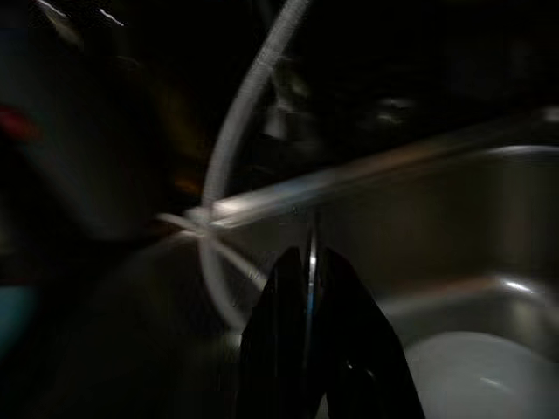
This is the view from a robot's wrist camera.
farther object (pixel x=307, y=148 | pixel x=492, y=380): pixel x=307, y=148
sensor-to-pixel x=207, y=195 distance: 305 mm
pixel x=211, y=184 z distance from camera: 303 mm
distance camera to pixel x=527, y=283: 381 mm
